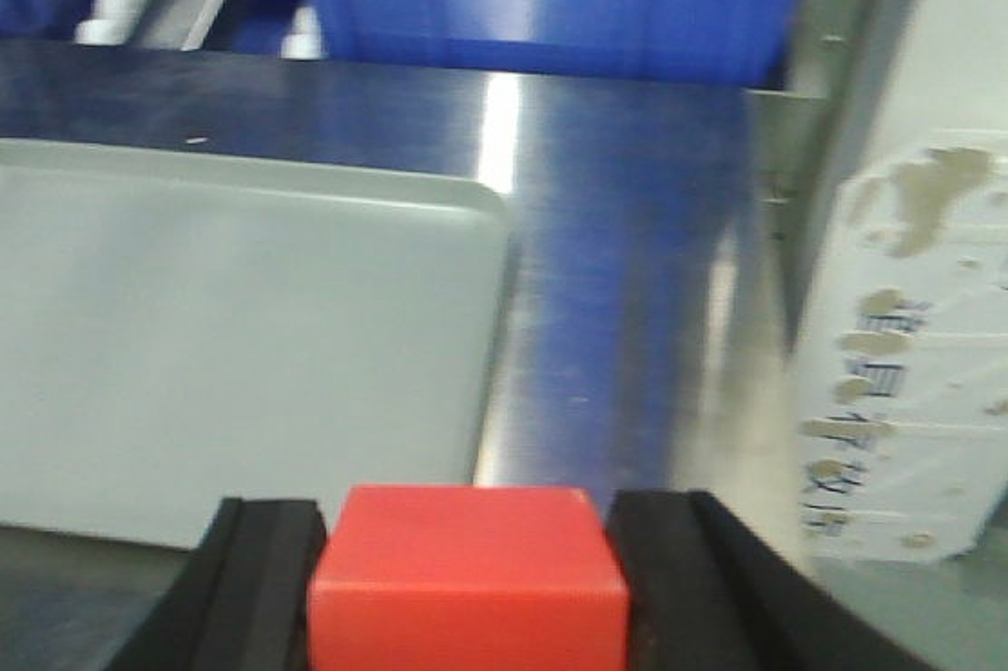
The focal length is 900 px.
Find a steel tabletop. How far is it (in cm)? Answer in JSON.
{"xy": [646, 271], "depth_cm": 45.2}
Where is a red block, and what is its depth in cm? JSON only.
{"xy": [468, 642], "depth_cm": 9.1}
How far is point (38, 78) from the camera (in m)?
0.614
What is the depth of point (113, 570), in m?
0.346
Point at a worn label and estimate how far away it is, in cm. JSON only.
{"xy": [876, 343], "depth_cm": 94.0}
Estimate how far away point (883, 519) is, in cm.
112.5
